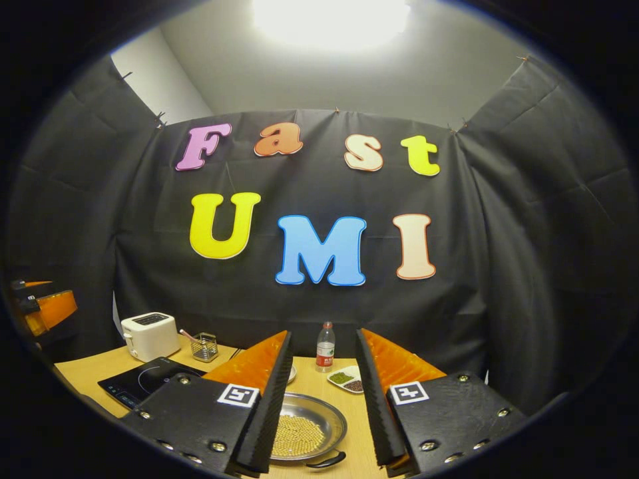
1. Which is closer: the spot at pixel (170,210), the spot at pixel (241,124)?
Between the spot at pixel (170,210) and the spot at pixel (241,124), the one that comes first in depth is the spot at pixel (170,210).
2. Next, the distance between the spot at pixel (380,108) and the spot at pixel (170,210).
The distance separating the spot at pixel (380,108) and the spot at pixel (170,210) is roughly 2567 millimeters.
3. depth check: the spot at pixel (380,108) beyond the spot at pixel (360,144)? True or false?
True
4. How far are the spot at pixel (241,124) and the spot at pixel (360,144) from each other?
The distance from the spot at pixel (241,124) to the spot at pixel (360,144) is 680 millimeters.
5. How far is it from the spot at pixel (448,312) over to the spot at pixel (454,313)?
In the real scene, the spot at pixel (448,312) and the spot at pixel (454,313) are separated by 31 millimeters, point to point.
